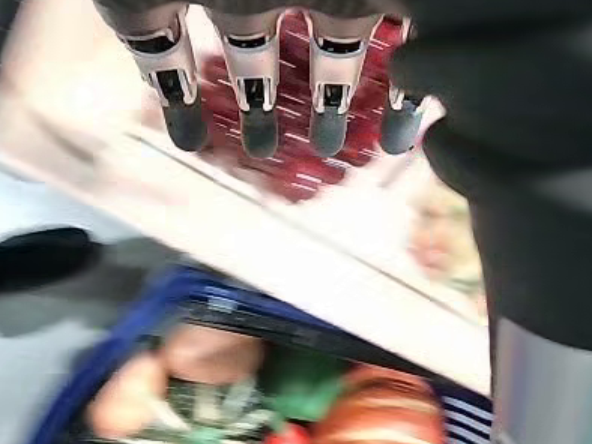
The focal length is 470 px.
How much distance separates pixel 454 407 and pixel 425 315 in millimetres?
263

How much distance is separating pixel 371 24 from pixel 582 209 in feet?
0.301

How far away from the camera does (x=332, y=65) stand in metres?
0.144

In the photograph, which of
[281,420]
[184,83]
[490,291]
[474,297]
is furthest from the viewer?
[281,420]

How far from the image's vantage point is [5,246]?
0.540 metres

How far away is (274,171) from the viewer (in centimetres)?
26.8

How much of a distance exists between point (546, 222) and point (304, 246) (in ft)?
0.706

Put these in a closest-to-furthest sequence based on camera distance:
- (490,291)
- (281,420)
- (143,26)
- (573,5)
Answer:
(573,5), (490,291), (143,26), (281,420)

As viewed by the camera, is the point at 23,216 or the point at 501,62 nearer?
the point at 501,62

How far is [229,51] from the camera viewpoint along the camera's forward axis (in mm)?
140

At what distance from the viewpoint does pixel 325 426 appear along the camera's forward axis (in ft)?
1.514

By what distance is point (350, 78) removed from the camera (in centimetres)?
15.1

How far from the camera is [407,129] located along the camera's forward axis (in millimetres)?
155

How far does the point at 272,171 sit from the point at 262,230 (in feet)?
0.120

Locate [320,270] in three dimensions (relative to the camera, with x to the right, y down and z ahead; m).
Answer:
(0.014, 0.028, 0.261)

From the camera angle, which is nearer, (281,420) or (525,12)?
(525,12)

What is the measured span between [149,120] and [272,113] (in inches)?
3.63

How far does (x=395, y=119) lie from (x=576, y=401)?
4.25 inches

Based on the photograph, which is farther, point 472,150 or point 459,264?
point 459,264

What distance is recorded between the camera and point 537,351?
2.38 inches

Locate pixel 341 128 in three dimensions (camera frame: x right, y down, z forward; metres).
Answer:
(0.017, -0.034, 0.175)

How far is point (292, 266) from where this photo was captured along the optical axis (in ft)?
0.817

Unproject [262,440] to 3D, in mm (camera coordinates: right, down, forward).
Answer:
(-35, 227, 472)
